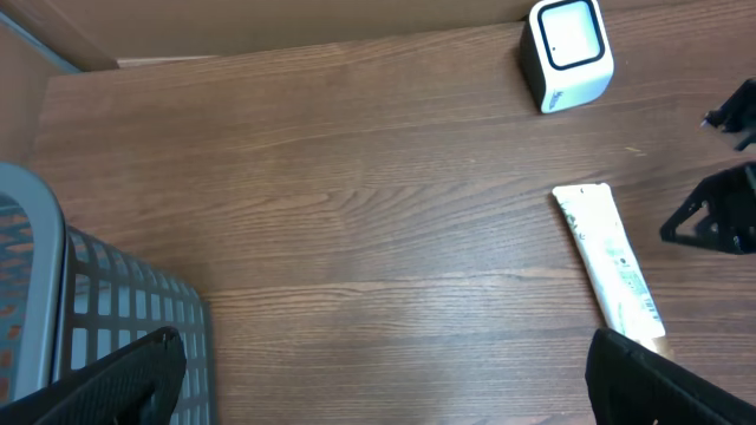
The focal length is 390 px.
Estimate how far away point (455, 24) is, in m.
0.589
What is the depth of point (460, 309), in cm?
46.5
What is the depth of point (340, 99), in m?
0.572
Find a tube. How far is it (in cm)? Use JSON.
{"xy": [586, 201], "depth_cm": 47.3}
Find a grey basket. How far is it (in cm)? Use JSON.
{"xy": [88, 299], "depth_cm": 27.0}
